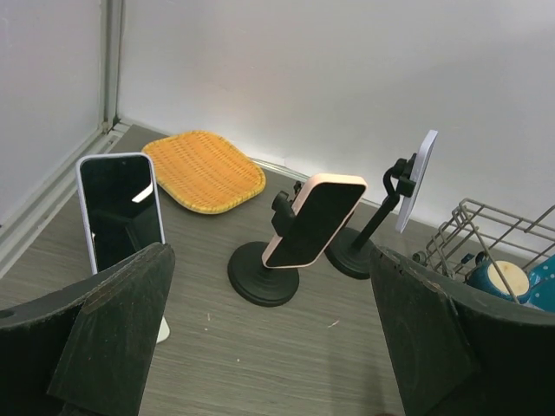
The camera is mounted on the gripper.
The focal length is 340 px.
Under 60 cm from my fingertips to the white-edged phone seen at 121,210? Yes
